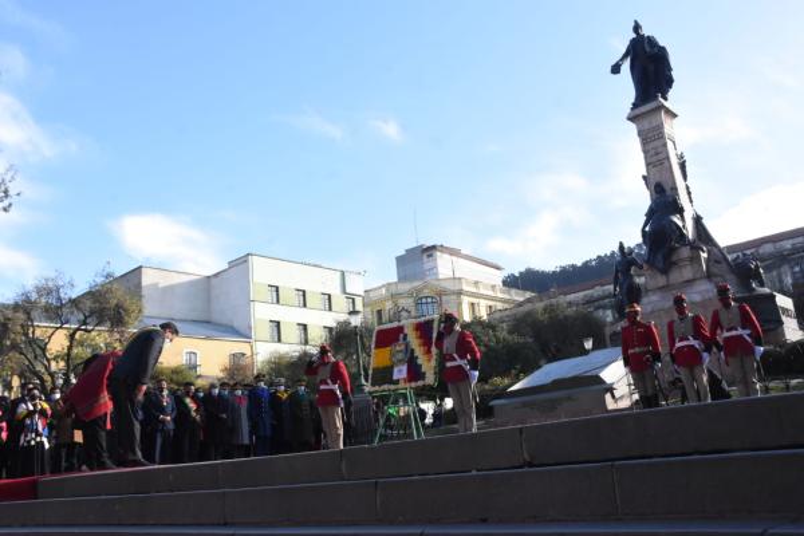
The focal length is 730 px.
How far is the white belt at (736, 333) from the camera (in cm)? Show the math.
Edges: (721, 335), (752, 340)
Actual size ≈ 41.0 cm
Size in the image = √((752 − 721)² + (340 − 335)²) = 31 px
Distance from the camera = focal length × actual size / size in the image = 730 × 41.0 / 31 = 965.5 cm
